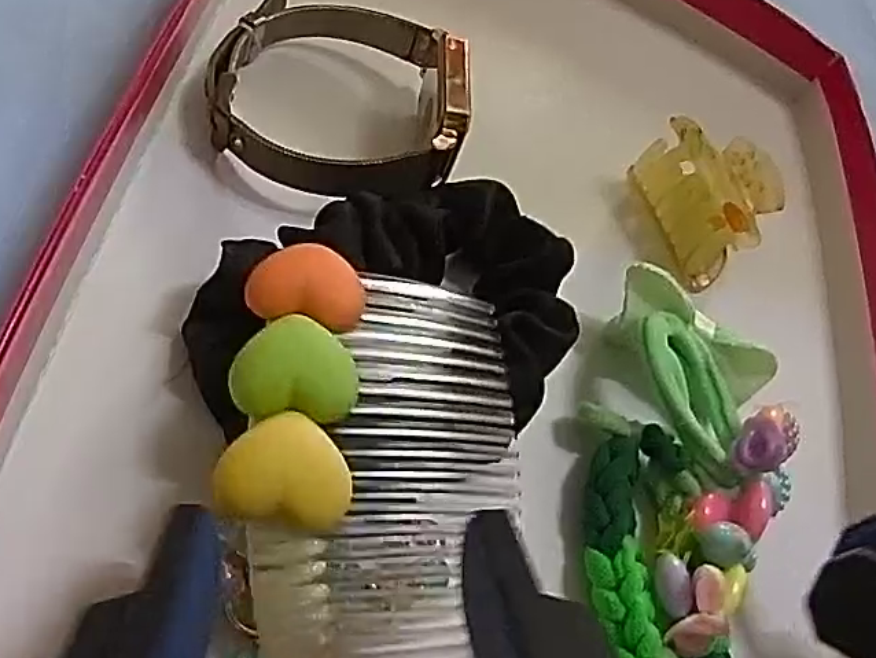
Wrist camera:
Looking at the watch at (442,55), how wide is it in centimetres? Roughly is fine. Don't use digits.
Six centimetres.
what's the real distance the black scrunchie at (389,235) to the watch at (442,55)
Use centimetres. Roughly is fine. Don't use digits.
Six centimetres.
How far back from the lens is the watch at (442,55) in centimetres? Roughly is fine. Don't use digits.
Nineteen centimetres.
